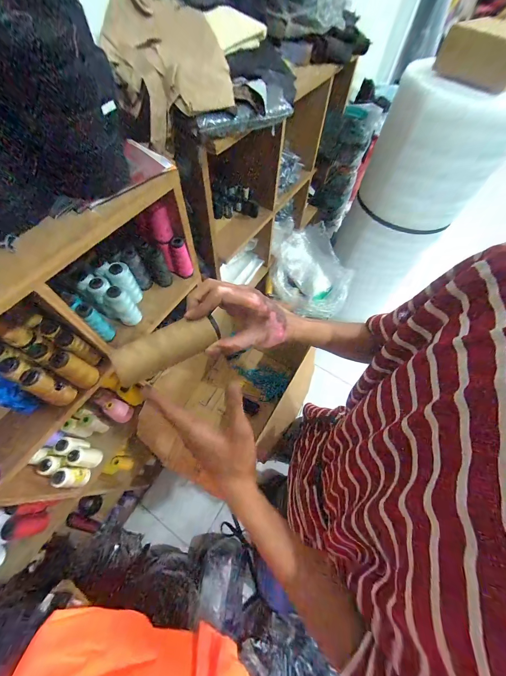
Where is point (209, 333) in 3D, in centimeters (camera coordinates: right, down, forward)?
(-5.0, -0.5, 28.5)

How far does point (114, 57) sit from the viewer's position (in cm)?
49.3

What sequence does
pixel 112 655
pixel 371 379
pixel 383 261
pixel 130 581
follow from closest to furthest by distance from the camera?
pixel 371 379 < pixel 112 655 < pixel 130 581 < pixel 383 261

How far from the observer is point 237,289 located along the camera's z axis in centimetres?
28.4

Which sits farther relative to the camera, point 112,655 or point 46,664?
point 112,655

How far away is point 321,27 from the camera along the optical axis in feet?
2.448

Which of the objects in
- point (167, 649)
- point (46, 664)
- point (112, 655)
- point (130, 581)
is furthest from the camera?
point (130, 581)

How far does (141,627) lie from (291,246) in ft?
4.315

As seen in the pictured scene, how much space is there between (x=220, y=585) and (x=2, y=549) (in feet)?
2.466

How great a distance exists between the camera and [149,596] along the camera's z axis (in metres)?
0.851

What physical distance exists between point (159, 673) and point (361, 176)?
81.28 inches

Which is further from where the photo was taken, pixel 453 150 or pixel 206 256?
pixel 453 150

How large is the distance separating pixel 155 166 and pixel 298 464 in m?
0.677

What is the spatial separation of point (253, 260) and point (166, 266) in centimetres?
54.5

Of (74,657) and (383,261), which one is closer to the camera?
(74,657)

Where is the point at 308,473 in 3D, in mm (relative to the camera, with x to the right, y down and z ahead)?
(111, 270, 497)

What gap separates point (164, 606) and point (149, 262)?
44.45 inches

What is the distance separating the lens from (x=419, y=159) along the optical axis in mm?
910

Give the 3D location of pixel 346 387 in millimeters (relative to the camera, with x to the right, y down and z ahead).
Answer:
(389, 204, 1030)

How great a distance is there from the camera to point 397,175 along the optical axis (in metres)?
0.936

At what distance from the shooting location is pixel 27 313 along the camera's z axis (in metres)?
0.484

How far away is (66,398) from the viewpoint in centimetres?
52.4

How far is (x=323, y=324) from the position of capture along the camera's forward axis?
37.3 cm
